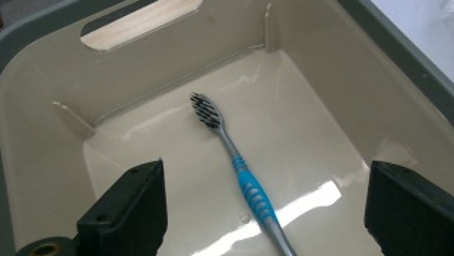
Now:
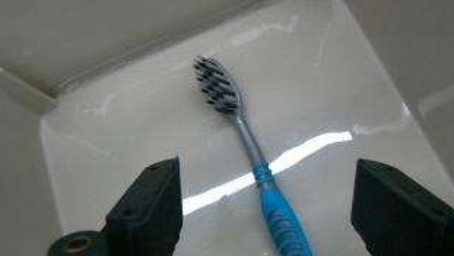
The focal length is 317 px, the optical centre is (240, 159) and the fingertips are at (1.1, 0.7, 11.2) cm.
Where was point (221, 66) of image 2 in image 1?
[207, 98]
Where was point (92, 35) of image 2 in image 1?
[122, 84]
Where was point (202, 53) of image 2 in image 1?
[195, 91]
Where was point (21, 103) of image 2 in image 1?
[73, 131]
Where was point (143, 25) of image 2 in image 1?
[154, 77]
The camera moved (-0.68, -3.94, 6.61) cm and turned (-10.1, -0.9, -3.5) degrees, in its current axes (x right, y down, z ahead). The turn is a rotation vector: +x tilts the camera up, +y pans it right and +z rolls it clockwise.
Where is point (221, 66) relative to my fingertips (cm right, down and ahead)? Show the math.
In image 1: (207, 98)
Lens distortion: small
Corrected for the turn = (207, 98) rotated by (10.1, 0.9, 3.5) degrees = (216, 36)
Shift in y = 36 - 66 = -30 px
Pixels from centre = 36 - 159 = -123 px
Depth = (focal length * move down - pixels from centre * move ahead) / shift = (317 * (-3.94) - (-123) * 6.61) / (-30) = (-1248.98 - (-813.03)) / (-30) = -435.95 / (-30) = 14.5 cm
Right of the camera = (x - centre x) * depth / focal length = (221 - 240) * 14.5 / 317 = -0.9 cm
Down from the camera = (y - centre y) * depth / focal length = (66 - 159) * 14.5 / 317 = -4.3 cm
From the fingertips = (right, down, depth) - fingertips = (-0.9, -4.3, 14.5) - (1.1, 0.7, 11.2) = (-2.0, -5.0, 3.3) cm
Between the fingers? no
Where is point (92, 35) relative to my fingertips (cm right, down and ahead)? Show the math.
In image 1: (122, 84)
Lens distortion: small
Corrected for the turn = (122, 84) rotated by (10.1, 0.9, 3.5) degrees = (127, 15)
Shift in x = 127 - 92 = 35 px
Pixels from centre = 127 - 240 = -113 px
Depth = (focal length * move right - pixels from centre * move ahead) / shift = (317 * (-0.68) - (-113) * 6.61) / 35 = (-215.56 - (-746.93)) / 35 = 531.37 / 35 = 15.2 cm
Right of the camera = (x - centre x) * depth / focal length = (92 - 240) * 15.2 / 317 = -7.1 cm
Down from the camera = (y - centre y) * depth / focal length = (35 - 159) * 15.2 / 317 = -5.9 cm
From the fingertips = (right, down, depth) - fingertips = (-7.1, -5.9, 15.2) - (1.1, 0.7, 11.2) = (-8.2, -6.6, 4.0) cm
Between the fingers? no
